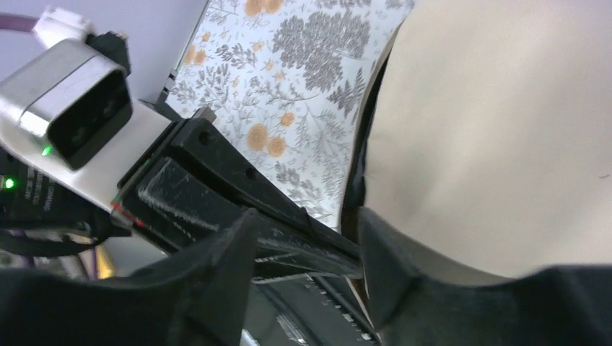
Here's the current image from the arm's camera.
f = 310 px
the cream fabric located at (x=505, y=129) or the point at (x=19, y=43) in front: cream fabric located at (x=505, y=129)
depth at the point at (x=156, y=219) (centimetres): 15
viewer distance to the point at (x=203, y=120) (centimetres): 17
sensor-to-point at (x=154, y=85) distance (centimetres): 66
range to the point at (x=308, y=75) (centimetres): 41
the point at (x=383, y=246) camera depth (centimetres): 10
